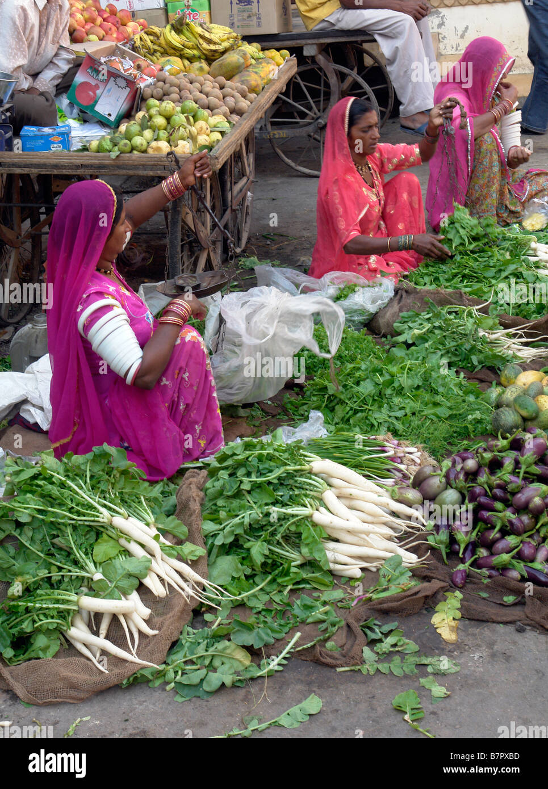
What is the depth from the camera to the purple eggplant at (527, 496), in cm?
263.5
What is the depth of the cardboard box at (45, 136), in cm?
428.9
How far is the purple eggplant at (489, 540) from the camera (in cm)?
263.9
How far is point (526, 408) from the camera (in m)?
3.100
